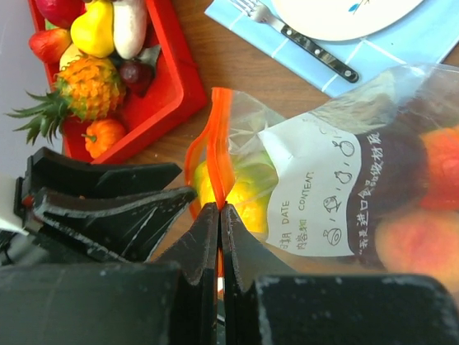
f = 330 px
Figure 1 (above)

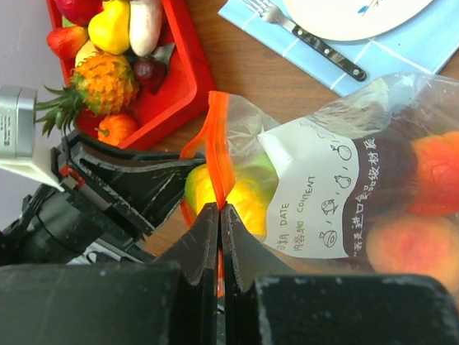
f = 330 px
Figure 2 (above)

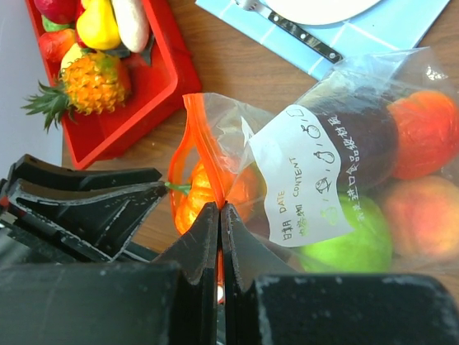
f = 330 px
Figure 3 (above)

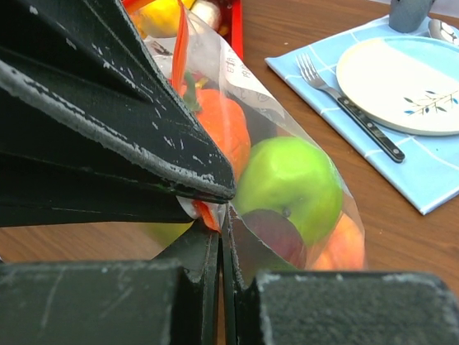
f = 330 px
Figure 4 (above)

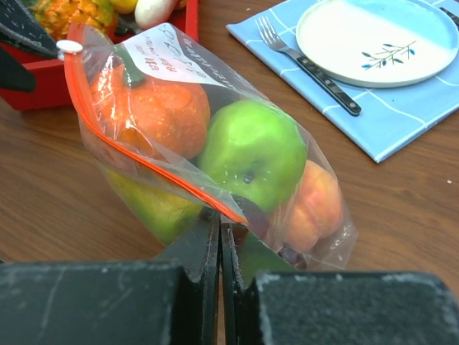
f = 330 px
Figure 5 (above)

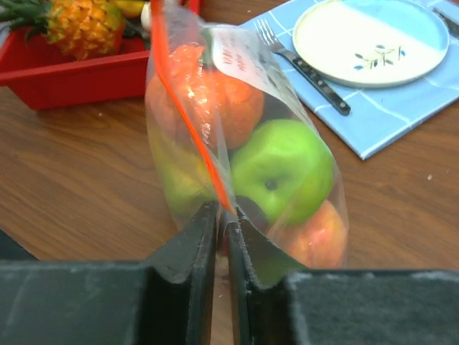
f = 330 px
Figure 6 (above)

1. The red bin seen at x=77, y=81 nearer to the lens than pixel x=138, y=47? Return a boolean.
true
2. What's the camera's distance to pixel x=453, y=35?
17.6 inches
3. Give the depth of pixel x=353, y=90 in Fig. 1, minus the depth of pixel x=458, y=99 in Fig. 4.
-2.8 inches
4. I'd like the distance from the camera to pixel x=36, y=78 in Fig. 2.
26.9 inches
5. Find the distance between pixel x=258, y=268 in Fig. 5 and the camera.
3.1 inches
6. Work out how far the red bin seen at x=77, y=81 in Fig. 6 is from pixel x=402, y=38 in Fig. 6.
17.9 inches
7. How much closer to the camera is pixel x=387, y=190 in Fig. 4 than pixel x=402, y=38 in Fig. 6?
4.0 inches
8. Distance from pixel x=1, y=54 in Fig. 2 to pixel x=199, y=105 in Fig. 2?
17.8 inches
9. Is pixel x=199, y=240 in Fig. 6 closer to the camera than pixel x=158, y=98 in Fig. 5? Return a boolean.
true
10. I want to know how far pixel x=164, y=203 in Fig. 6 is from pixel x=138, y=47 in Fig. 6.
11.8 inches
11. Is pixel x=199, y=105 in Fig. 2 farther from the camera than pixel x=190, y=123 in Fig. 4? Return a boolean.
true
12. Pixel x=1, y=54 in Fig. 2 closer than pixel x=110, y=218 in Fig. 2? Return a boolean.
false
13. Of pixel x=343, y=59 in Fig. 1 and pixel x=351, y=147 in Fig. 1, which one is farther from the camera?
pixel x=343, y=59 in Fig. 1
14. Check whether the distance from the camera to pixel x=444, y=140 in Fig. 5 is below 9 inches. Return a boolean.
false
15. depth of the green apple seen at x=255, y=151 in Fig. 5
7.0 inches
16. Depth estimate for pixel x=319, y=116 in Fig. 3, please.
7.7 inches
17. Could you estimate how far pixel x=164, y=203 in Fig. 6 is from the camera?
14.6 inches
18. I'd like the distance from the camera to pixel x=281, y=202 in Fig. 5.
7.0 inches
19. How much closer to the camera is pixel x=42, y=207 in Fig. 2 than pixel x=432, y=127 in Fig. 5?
4.2 inches
